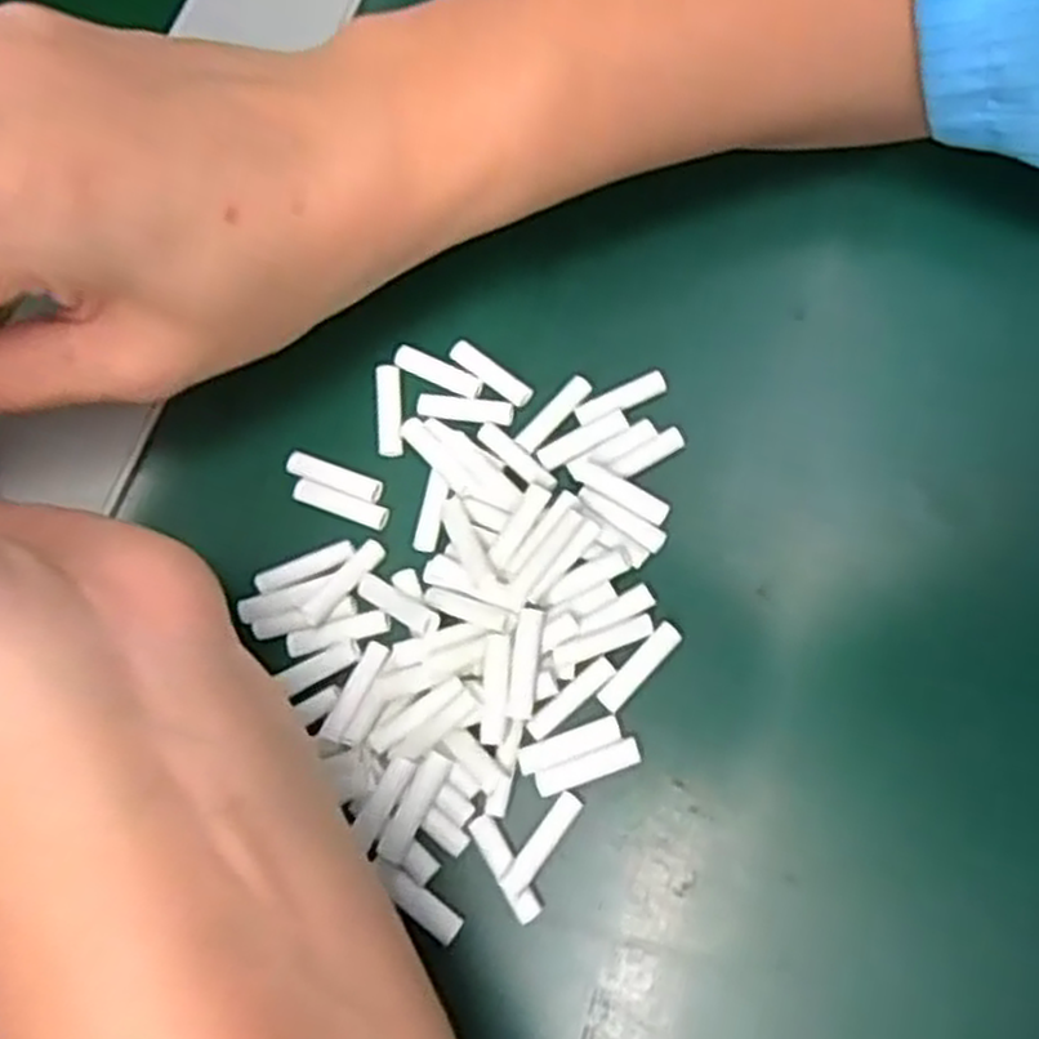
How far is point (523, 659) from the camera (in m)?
0.205
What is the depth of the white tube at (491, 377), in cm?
23.5
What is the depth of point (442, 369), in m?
0.235
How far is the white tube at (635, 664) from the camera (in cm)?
21.1
